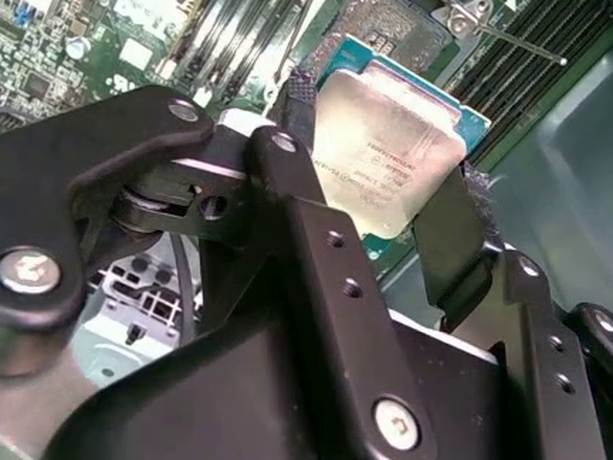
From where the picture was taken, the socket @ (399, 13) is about 251 mm away.
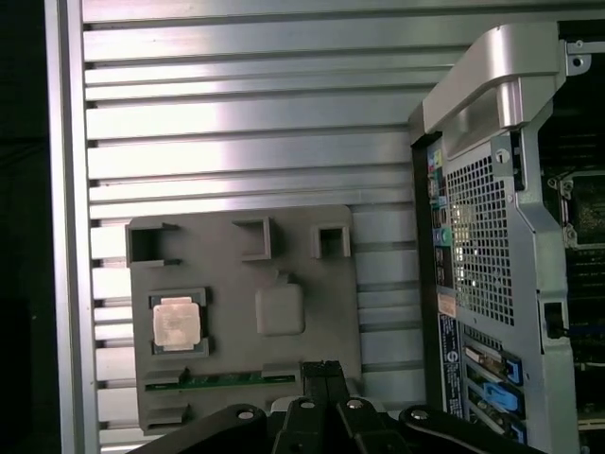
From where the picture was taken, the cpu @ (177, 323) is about 347 mm away.
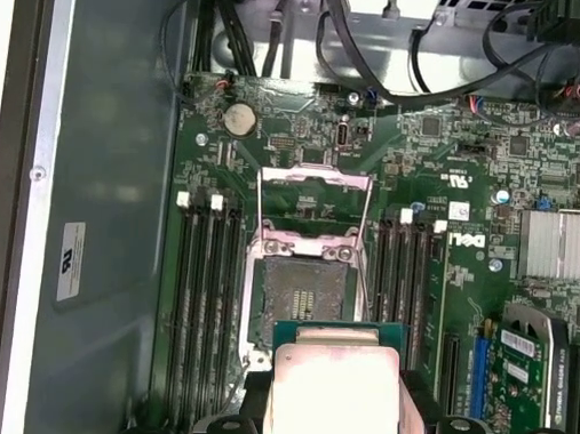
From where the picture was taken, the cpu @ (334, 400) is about 151 mm away.
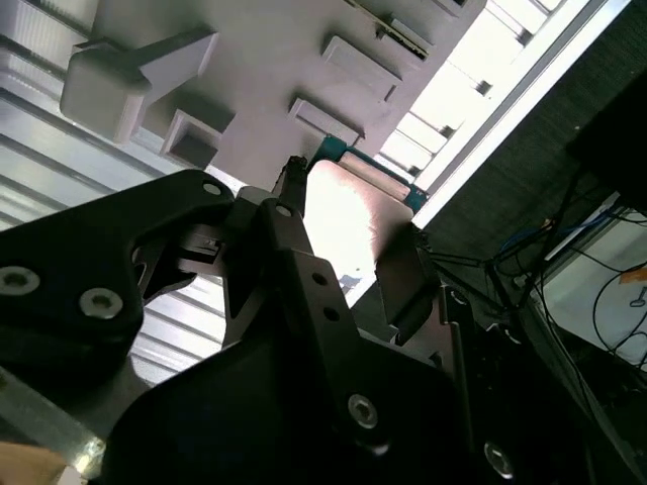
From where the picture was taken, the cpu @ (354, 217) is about 147 mm away.
